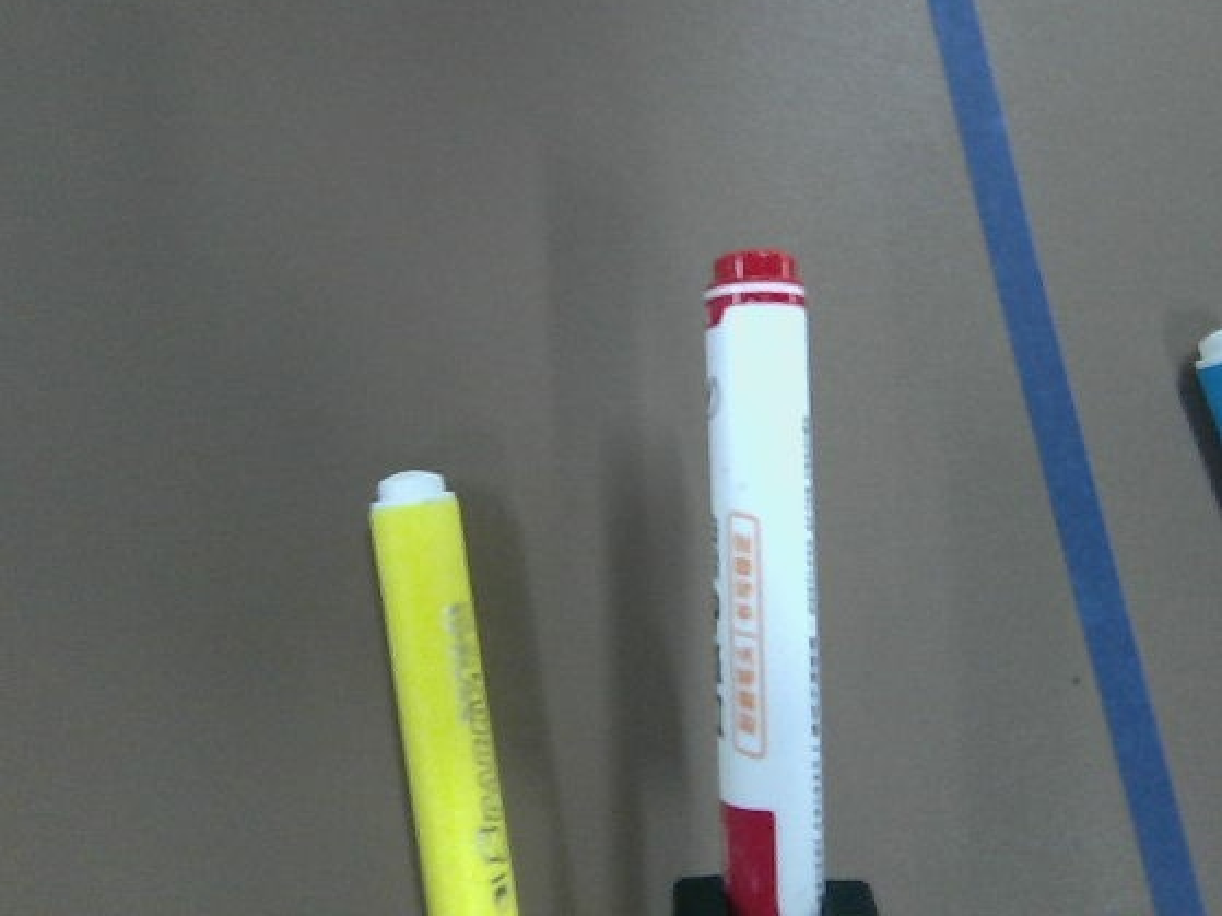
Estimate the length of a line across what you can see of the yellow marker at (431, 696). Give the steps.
True size ~ 1.6 cm
Edges: (397, 702), (485, 689)
Size in pixels = sqrt((485 - 397)**2 + (702 - 689)**2) = 89 px
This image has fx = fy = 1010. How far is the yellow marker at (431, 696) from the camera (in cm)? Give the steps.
Depth = focal length * true size / size in pixels = 1010 * 1.6 / 89 = 18.2 cm
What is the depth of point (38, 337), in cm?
19.5
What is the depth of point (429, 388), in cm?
20.0
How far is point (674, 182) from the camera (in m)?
0.209
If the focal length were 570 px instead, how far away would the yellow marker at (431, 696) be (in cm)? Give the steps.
Depth = focal length * true size / size in pixels = 570 * 1.6 / 89 = 10.2 cm
